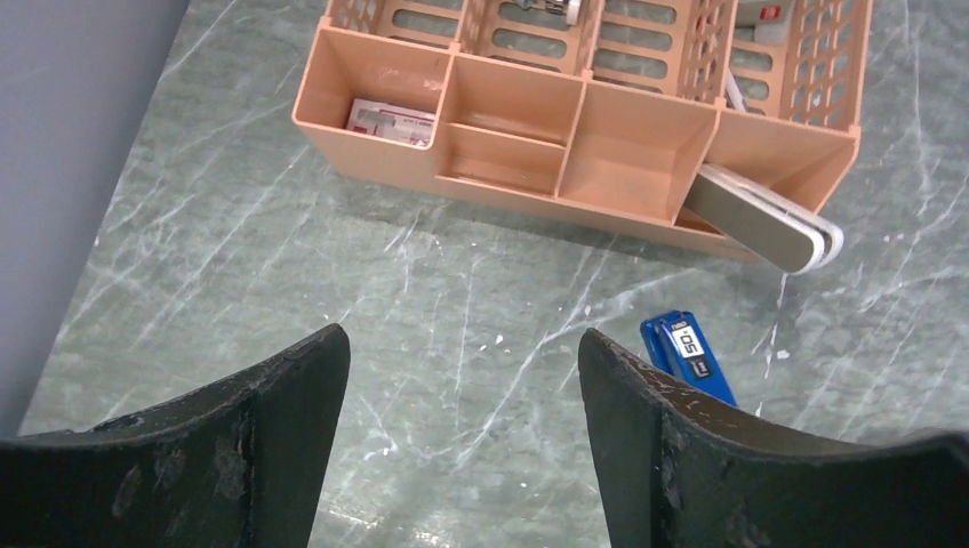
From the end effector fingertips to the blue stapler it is 21.4 centimetres.
